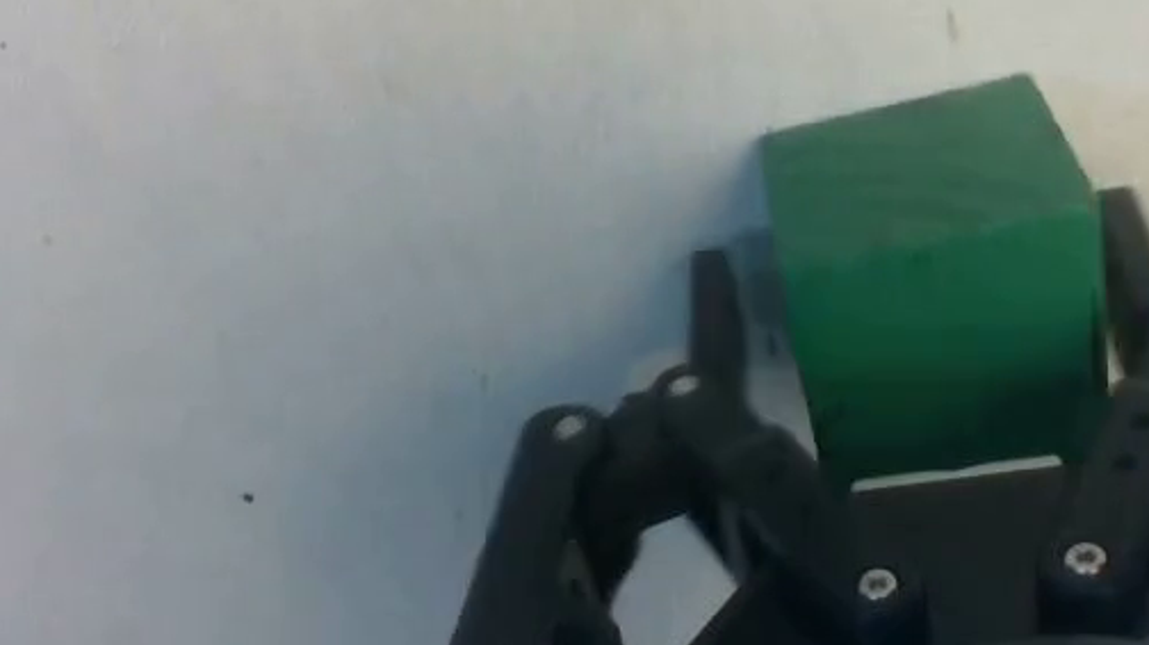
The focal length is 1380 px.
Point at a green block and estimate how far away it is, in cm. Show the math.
Pixel: (938, 233)
Edges: (788, 310), (1101, 257)
Size in pixels = √((1101 - 788)² + (310 - 257)²) = 317 px
Physical size ≈ 4.7 cm
Distance = focal length × physical size / size in pixels = 1380 × 4.7 / 317 = 20.5 cm
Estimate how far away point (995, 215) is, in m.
0.208
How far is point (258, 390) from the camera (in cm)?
27.6
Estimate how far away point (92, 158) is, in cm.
24.6
